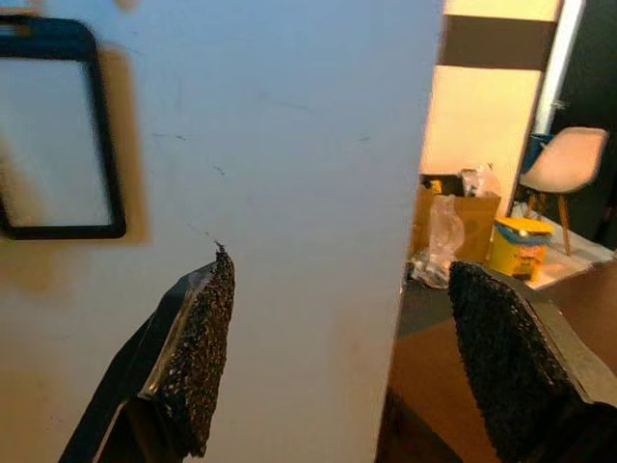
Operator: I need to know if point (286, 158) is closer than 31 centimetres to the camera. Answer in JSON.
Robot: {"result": true}
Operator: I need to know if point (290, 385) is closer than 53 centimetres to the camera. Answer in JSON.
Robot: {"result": true}
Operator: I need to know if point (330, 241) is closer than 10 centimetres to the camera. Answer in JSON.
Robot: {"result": false}
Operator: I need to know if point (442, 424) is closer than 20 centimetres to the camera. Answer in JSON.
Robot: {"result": false}
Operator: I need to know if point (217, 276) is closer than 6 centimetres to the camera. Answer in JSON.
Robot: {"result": false}
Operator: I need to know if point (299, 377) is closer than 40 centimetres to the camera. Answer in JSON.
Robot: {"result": true}
